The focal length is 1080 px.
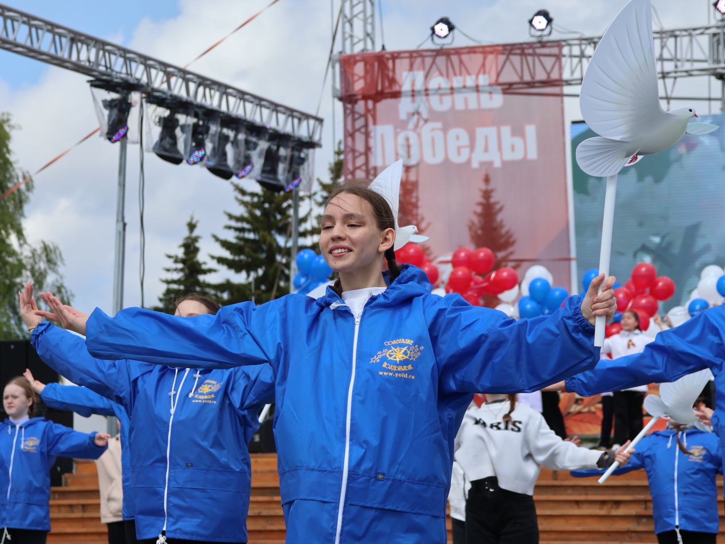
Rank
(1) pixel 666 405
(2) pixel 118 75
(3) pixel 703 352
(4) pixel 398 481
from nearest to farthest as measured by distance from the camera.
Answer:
1. (4) pixel 398 481
2. (3) pixel 703 352
3. (1) pixel 666 405
4. (2) pixel 118 75

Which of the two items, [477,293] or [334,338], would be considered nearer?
[334,338]

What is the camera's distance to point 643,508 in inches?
360

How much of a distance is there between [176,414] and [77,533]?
21.2ft

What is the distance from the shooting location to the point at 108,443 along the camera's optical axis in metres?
8.45

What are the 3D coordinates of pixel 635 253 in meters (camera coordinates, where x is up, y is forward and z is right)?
(0.27, 15.68, 4.00)

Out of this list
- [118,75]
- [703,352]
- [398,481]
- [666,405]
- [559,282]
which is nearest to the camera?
[398,481]

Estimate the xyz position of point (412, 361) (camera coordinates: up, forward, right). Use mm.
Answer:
(-233, 2806, 130)

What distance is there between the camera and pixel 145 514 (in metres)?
4.52

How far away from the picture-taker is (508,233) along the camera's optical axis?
15801mm

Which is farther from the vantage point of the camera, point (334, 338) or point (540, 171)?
point (540, 171)

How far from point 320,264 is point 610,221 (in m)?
10.5

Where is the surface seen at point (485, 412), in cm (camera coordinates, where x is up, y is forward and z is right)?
(-83, 632, 73)

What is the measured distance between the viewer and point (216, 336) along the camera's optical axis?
117 inches

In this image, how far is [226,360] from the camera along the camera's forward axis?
9.82ft

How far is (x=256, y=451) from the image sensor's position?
13.7 meters

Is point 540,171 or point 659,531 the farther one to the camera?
point 540,171

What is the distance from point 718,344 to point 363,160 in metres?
12.3

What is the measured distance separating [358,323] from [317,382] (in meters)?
0.20

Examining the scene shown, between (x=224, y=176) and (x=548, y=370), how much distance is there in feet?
41.9

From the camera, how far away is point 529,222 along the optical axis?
51.8 ft

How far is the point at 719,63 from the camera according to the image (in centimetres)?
1586

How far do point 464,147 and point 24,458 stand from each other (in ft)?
32.7
